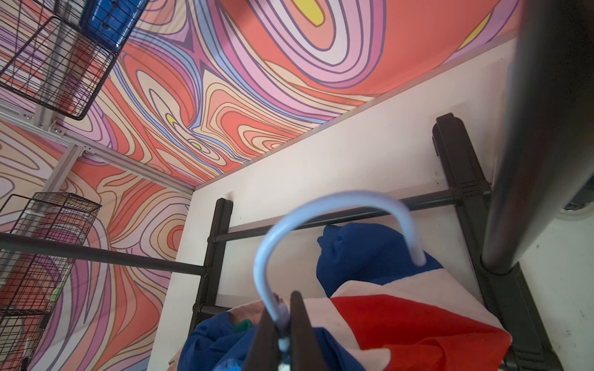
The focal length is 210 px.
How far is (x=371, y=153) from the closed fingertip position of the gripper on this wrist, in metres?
0.37

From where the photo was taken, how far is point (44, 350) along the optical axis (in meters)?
0.52

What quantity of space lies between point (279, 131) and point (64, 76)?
0.49 meters

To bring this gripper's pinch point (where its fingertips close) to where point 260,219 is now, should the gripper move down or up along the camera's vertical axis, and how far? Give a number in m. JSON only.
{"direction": "down", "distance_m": 0.031}

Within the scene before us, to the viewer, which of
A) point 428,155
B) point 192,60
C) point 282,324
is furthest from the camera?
point 192,60

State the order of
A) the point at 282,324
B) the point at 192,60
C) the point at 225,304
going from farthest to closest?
the point at 225,304
the point at 192,60
the point at 282,324

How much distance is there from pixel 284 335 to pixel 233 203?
1.952ft

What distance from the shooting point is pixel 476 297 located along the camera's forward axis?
241 millimetres

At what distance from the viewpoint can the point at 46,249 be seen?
340 mm

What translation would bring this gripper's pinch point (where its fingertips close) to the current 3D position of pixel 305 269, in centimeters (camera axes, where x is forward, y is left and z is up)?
(30.2, -3.5, -10.0)

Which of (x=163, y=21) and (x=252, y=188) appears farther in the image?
(x=252, y=188)

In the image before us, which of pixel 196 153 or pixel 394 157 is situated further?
pixel 196 153

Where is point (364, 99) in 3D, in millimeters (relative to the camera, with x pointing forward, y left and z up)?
(477, -178, 184)

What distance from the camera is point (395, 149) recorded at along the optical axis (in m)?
0.38

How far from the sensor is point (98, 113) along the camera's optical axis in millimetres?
579

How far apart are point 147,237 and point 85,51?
54.7cm

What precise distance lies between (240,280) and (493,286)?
0.45 m

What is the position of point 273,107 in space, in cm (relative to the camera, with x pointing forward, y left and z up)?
(51.9, 3.4, 18.1)

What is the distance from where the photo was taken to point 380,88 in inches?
17.72

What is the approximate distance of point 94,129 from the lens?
63.4cm

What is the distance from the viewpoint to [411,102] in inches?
15.41

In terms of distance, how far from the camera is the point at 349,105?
19.43 inches

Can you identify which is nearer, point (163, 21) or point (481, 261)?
point (481, 261)

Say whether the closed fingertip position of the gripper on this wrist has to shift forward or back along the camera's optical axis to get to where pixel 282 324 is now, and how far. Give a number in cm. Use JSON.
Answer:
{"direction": "back", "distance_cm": 2.3}

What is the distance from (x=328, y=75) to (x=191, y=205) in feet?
2.18

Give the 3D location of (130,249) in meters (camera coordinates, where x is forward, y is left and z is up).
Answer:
(0.701, 0.526, -0.203)

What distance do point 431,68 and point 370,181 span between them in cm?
24.1
